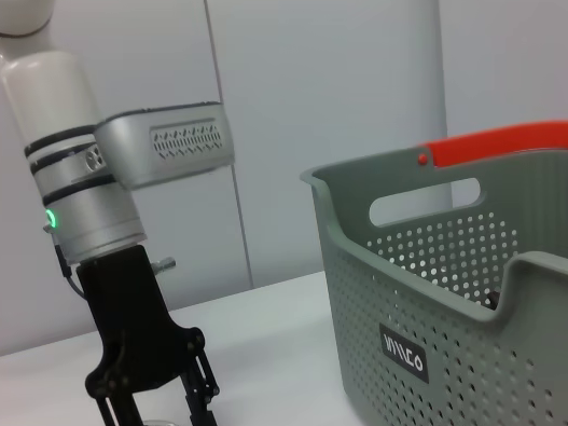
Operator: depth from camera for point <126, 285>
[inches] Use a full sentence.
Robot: From the viewpoint of this photo, point <126, 285> is 17.3 in away.
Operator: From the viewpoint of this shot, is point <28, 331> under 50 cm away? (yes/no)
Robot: No.
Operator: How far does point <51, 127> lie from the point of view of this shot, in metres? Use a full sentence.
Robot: Point <51, 127> has a depth from the camera of 0.440 m.
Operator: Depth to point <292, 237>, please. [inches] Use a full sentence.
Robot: From the lens, point <292, 237> is about 35.7 in away.
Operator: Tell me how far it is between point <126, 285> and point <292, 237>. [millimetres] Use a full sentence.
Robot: As the crow flies, point <126, 285> to point <292, 237> is 482 mm.
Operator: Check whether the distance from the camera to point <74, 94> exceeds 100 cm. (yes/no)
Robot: No.
